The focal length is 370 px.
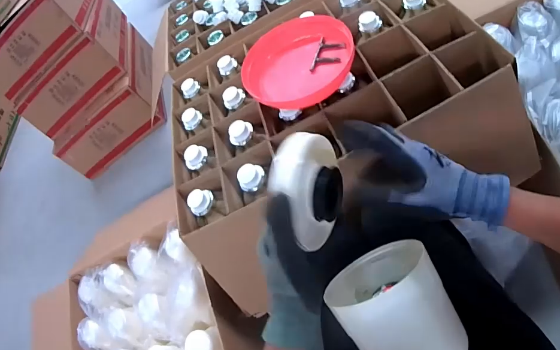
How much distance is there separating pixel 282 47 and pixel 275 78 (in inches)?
2.96

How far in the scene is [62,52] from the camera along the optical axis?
133.0cm

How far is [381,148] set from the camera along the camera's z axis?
1.121ft

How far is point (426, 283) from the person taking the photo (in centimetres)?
36.0

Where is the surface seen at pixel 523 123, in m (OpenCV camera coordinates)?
(0.437, -0.079, 0.552)

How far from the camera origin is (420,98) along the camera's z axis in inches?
25.70

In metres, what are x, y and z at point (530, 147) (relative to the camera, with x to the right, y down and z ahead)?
(0.463, -0.037, 0.568)

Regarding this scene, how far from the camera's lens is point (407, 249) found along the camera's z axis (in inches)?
17.91

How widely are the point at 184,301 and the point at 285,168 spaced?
58.9 centimetres

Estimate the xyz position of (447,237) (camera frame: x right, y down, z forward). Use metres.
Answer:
(0.217, 0.088, 0.444)

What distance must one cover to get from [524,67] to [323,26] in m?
0.469

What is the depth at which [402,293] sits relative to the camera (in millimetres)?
344

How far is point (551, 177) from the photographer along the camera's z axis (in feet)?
1.913

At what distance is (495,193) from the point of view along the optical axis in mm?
299

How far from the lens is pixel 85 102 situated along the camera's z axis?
1.503 meters
